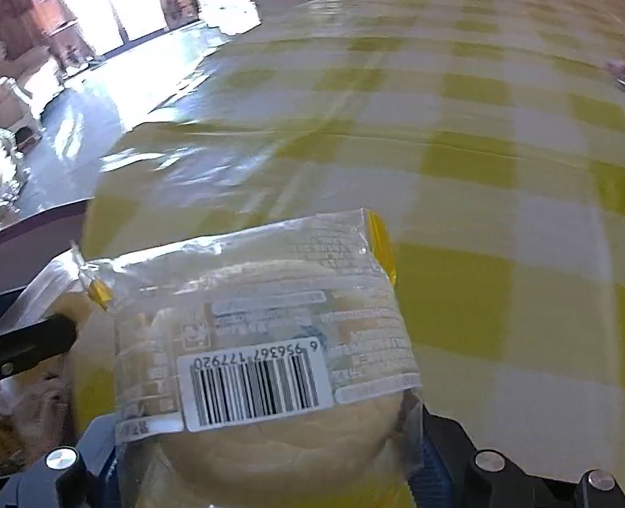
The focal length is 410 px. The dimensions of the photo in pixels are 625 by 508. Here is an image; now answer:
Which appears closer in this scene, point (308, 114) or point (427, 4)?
point (308, 114)

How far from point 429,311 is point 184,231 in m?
0.144

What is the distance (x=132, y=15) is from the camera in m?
3.995

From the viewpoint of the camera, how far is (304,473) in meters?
0.070

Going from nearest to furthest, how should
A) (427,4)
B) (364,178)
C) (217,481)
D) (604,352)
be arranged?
(217,481) → (604,352) → (364,178) → (427,4)

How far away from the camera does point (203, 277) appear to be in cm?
8.9

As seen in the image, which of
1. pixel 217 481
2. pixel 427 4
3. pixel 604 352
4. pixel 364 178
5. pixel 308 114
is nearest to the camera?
pixel 217 481

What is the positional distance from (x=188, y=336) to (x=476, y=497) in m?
0.068

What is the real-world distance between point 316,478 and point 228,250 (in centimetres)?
5.6

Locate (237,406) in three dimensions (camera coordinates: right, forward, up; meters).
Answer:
(-0.014, 0.072, -0.029)

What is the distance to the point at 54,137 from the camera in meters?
2.676

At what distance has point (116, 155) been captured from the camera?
12.62 inches

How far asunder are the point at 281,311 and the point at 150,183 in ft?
0.749

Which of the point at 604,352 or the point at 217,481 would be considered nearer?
the point at 217,481

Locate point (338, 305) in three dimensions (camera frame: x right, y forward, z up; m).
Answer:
(0.006, 0.088, -0.011)

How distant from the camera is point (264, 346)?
8.0cm

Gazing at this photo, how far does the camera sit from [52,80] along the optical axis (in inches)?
130.15

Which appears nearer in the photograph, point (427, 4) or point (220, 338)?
point (220, 338)

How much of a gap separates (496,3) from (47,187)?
8.076 ft

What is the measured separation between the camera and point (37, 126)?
269.0 centimetres

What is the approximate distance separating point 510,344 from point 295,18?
589mm

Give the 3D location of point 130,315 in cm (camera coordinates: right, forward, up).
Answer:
(-4.1, 8.4, -1.4)

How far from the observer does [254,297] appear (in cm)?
8.6
